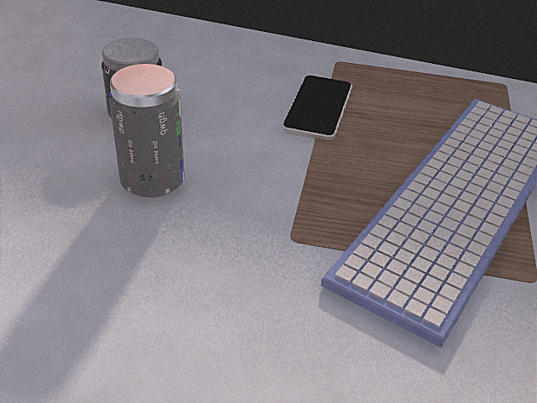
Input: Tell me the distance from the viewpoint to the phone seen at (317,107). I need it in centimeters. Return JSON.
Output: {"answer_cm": 89.4}
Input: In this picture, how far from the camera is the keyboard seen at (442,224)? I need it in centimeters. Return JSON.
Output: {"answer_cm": 70.6}
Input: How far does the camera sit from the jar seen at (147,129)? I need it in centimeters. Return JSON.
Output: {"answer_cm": 68.0}
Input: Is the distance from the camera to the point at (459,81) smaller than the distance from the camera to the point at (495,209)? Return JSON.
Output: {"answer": false}
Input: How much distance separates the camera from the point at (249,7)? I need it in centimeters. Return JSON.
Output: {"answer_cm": 140.4}
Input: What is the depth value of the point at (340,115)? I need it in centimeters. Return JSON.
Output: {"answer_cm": 88.2}
